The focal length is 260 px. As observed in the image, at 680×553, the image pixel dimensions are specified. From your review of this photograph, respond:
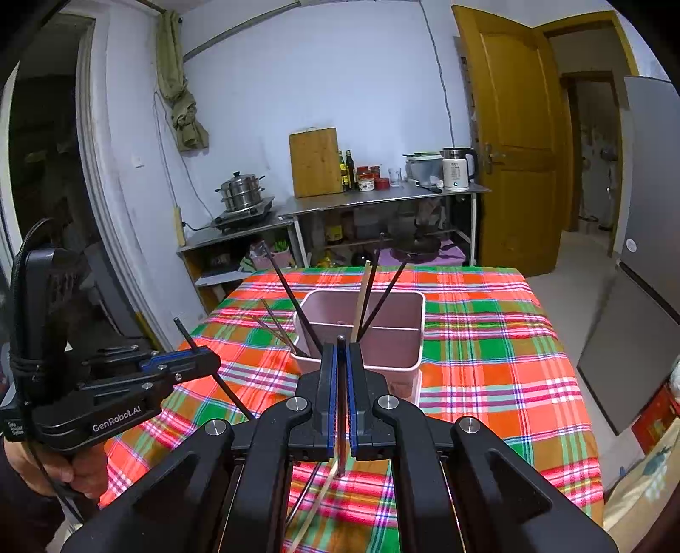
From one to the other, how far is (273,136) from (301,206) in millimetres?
589

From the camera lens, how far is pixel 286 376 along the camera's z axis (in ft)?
1.30

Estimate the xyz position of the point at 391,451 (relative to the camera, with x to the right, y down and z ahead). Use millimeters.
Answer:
(15, 49, 65)

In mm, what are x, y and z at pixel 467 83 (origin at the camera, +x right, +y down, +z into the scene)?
(906, -1426, 1260)

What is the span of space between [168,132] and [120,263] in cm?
87.4

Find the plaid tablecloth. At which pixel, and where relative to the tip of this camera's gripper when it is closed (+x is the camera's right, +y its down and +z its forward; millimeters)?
[489, 362], offset (229, 80, 211)

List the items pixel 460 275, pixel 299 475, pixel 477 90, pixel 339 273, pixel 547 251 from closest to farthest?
pixel 299 475 → pixel 460 275 → pixel 339 273 → pixel 477 90 → pixel 547 251

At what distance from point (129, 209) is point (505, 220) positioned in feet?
7.14

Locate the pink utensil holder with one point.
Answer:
[395, 362]

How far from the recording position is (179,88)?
107.1cm

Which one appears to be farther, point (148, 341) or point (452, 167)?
point (148, 341)

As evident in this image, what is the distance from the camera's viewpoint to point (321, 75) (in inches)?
51.14

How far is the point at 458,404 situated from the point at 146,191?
1.57 m

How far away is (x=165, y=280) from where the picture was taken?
1251 millimetres

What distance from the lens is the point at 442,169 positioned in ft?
4.54

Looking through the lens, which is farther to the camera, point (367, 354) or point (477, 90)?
point (477, 90)

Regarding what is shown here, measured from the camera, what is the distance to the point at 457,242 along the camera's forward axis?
1523 millimetres

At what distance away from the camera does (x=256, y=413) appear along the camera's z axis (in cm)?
34.0

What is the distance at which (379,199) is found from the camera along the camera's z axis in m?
1.31

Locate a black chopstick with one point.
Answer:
(221, 383)
